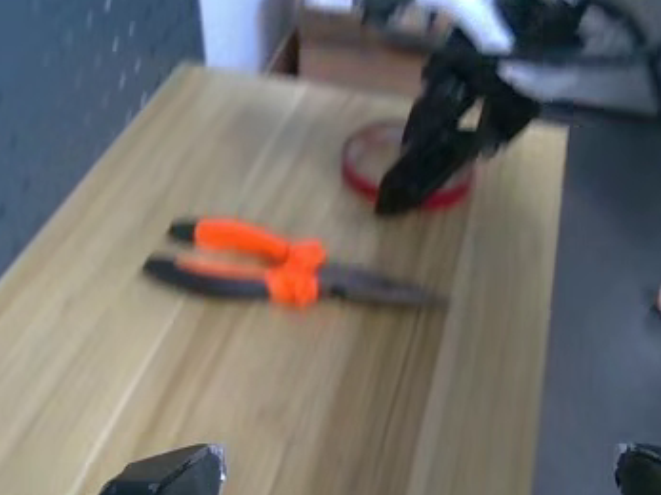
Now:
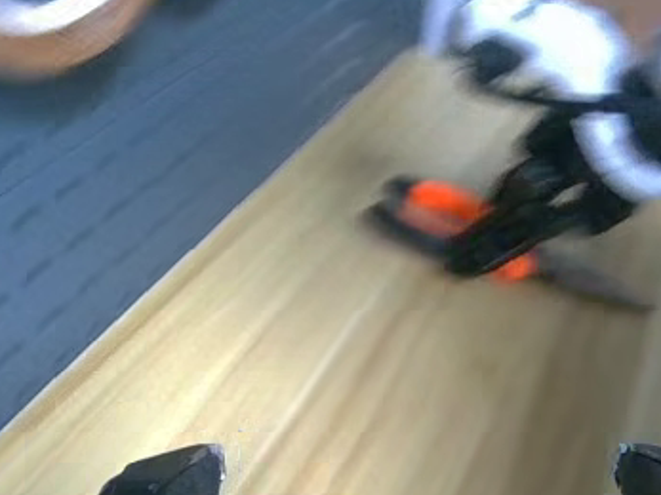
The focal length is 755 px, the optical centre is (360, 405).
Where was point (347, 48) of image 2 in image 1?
[94, 86]
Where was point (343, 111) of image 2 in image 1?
[111, 150]
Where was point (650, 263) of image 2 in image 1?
[440, 258]
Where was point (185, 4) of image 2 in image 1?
out of view
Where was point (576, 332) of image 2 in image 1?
[366, 351]
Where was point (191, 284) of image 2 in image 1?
out of view
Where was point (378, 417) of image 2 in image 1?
out of view
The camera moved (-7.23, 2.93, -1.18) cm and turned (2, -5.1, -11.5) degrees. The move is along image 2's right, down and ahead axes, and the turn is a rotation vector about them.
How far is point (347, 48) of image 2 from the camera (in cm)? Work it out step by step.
Match in image 1: (94, 86)
Lens distortion: small
Corrected for the turn = (94, 86) rotated by (-2, 5.1, 11.5) degrees = (233, 85)
Parallax in x = 233 - 347 = -114 px
Pixels from centre = 233 - 360 = -127 px
Depth = (focal length * move right - pixels from centre * move ahead) / parallax = (755 * (-7.23) - (-127) * (-1.18)) / (-114) = (-5458.65 - 149.86) / (-114) = -5608.51 / (-114) = 49.2 cm
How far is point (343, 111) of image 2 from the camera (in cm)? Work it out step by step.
Match in image 1: (111, 150)
Lens distortion: small
Corrected for the turn = (111, 150) rotated by (-2, 5.1, 11.5) degrees = (236, 148)
Parallax in x = 236 - 343 = -107 px
Pixels from centre = 236 - 360 = -124 px
Depth = (focal length * move right - pixels from centre * move ahead) / parallax = (755 * (-7.23) - (-124) * (-1.18)) / (-107) = (-5458.65 - 146.32) / (-107) = -5604.97 / (-107) = 52.4 cm
